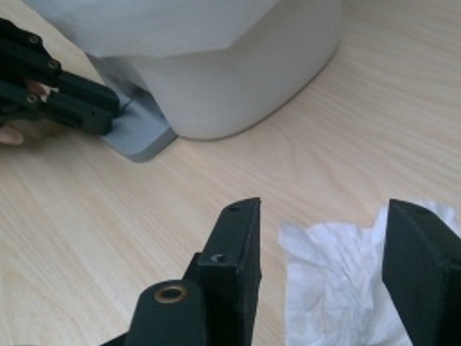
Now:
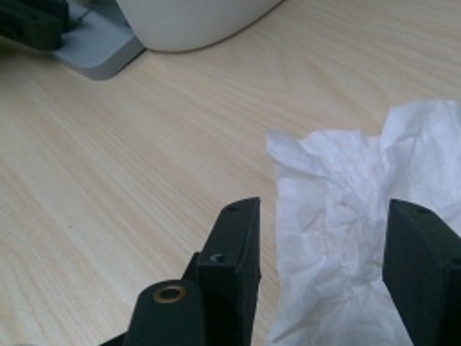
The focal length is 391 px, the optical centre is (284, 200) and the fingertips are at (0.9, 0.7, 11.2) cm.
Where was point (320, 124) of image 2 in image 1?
[323, 214]
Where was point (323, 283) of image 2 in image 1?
out of view
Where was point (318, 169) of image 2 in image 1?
[320, 259]
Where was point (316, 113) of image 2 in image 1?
[320, 204]
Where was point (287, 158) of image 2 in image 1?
[296, 250]
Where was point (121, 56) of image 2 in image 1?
[157, 144]
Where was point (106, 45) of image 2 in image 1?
[146, 134]
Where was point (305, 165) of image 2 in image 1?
[310, 256]
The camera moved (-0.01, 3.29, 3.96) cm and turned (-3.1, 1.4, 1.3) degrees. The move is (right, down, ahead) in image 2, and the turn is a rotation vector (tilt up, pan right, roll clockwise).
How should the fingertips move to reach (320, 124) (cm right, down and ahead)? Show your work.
In image 1: (323, 214)
Lens distortion: small
Corrected for the turn = (323, 214) rotated by (3.1, -1.4, -1.3) degrees = (313, 192)
Parallax in y = 192 − 124 = 68 px
Pixels from centre = 192 − 200 = -8 px
Depth = (focal length × move down − pixels from centre × move ahead) / parallax = (391 × 3.29 − (-8) × 3.96) / 68 = (1286.39 − (-31.68)) / 68 = 1318.07 / 68 = 19.4 cm
Right of the camera = (x − centre x) × depth / focal length = (320 − 284) × 19.4 / 391 = 1.8 cm
Down from the camera = (y − centre y) × depth / focal length = (124 − 200) × 19.4 / 391 = -3.8 cm
Offset = (right, down, depth) − fingertips = (1.8, -3.8, 19.4) − (0.9, 0.7, 11.2) = (0.9, -4.5, 8.2) cm
Between the fingers? no
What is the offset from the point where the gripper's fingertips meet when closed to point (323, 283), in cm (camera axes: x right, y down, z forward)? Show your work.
In image 1: out of view, so can't triangulate
Estimated depth ≈ 14.7 cm
Right of the camera = (x − centre x) × depth / focal length = (323 − 284) × 14.7 / 391 = 1.5 cm
Down from the camera = (y − centre y) × depth / focal length = (283 − 200) × 14.7 / 391 = 3.1 cm
Offset = (right, down, depth) − fingertips = (1.5, 3.1, 14.7) − (0.9, 0.7, 11.2) = (0.6, 2.4, 3.5) cm
Between the fingers? no
